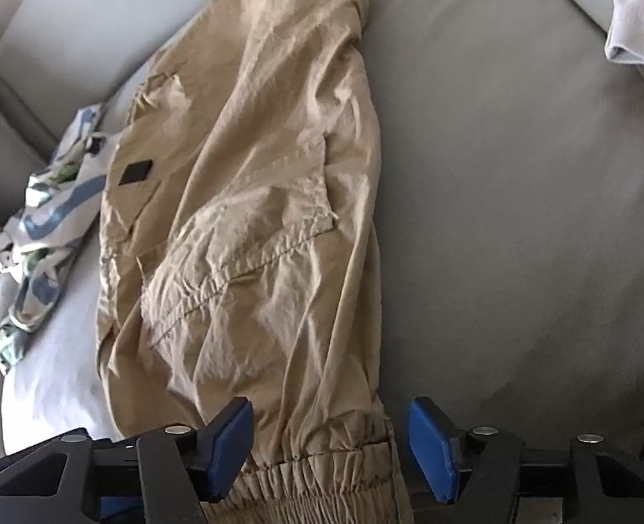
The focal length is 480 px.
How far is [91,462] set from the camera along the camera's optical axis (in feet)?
0.252

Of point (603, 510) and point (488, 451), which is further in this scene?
point (488, 451)

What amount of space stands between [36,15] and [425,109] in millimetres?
769

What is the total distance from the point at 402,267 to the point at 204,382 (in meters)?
0.096

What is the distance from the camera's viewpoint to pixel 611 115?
6.61 inches

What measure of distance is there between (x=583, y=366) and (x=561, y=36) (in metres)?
0.164

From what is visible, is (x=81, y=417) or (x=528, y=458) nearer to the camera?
(x=528, y=458)

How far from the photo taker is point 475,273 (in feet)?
0.598

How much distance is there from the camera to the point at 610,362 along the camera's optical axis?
13.7cm

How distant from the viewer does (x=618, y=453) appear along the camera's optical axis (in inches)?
2.97

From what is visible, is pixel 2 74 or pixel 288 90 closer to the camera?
pixel 288 90

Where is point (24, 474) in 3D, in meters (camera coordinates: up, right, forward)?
(-0.038, -0.056, 0.069)

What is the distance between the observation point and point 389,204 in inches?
8.76

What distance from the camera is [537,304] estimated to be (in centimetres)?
16.2

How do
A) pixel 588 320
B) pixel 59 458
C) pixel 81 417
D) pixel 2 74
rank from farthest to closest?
pixel 2 74, pixel 81 417, pixel 588 320, pixel 59 458

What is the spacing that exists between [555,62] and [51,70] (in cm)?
83.5

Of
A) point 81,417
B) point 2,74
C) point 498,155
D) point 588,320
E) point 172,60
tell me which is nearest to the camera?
point 588,320

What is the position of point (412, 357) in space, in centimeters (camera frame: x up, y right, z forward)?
(-3.7, 3.6, 18.3)

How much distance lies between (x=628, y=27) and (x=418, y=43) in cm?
13.3

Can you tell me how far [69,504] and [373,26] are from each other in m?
0.317

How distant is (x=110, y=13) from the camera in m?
0.628

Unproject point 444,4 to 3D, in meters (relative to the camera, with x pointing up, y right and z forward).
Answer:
(0.166, 0.076, 0.264)

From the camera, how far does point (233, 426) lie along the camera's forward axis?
0.108 meters
